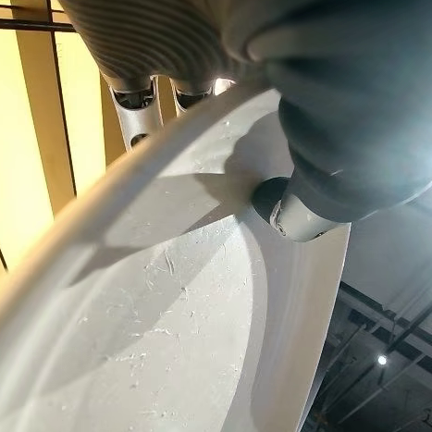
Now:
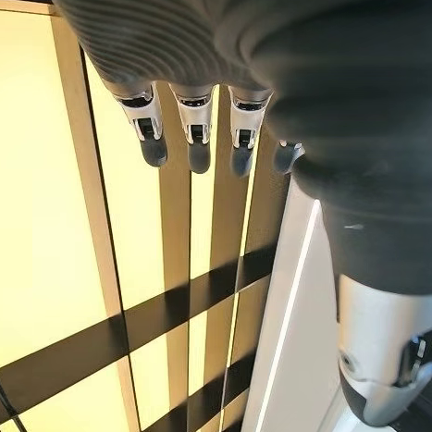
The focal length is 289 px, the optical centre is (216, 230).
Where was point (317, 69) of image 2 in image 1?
on the gripper
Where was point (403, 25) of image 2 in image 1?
on the gripper
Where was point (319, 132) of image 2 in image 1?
on the gripper
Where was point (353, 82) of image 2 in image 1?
on the gripper
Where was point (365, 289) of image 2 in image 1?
on the gripper
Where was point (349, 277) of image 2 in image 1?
on the gripper
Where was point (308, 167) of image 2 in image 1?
on the gripper
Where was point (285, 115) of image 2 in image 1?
on the gripper
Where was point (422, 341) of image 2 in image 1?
on the gripper
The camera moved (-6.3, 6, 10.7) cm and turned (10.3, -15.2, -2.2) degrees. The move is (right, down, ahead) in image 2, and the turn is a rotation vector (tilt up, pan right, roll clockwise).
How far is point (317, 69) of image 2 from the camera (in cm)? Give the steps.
Match in image 1: it moves with the camera, so can't triangulate
Depth ≈ 4.6 cm
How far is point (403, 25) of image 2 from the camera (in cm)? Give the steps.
Match in image 1: it moves with the camera, so can't triangulate
Depth ≈ 3.8 cm
